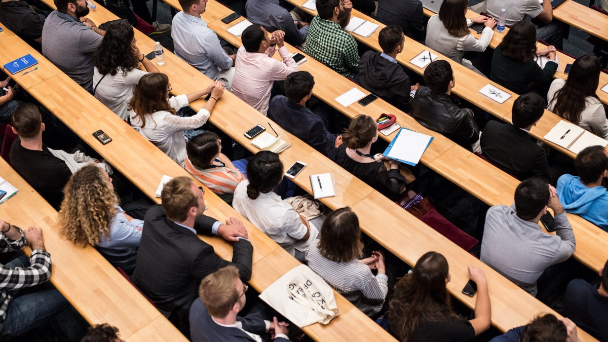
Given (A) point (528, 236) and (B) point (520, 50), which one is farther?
(B) point (520, 50)

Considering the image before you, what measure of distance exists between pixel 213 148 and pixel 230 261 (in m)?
0.97

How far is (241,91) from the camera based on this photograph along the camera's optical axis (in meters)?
5.89

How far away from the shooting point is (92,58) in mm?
5707

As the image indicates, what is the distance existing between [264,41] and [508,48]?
2465mm

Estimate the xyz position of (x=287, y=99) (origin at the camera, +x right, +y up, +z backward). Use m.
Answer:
(-0.16, 0.66, -5.30)

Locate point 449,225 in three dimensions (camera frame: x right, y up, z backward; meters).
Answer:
(1.15, -0.44, -4.56)

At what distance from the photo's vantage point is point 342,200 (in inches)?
181

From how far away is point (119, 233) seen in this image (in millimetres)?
4207

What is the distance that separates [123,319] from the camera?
12.4 ft

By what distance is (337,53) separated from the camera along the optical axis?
6.21m

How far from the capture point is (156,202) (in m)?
4.62

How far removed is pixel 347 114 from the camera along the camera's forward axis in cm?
548

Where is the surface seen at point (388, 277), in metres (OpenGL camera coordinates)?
(0.71, -0.90, -4.83)

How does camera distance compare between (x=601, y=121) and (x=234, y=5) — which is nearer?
(x=601, y=121)

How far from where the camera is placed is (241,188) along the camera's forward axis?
443 cm

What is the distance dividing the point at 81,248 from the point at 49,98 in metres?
1.99

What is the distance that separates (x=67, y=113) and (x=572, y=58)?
520 centimetres

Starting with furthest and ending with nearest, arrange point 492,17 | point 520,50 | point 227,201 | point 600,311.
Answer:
1. point 492,17
2. point 520,50
3. point 227,201
4. point 600,311

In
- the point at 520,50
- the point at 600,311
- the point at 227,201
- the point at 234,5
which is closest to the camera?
the point at 600,311

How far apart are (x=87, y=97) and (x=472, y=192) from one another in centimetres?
369

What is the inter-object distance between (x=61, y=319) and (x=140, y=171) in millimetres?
1410

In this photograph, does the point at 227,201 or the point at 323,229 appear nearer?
the point at 323,229
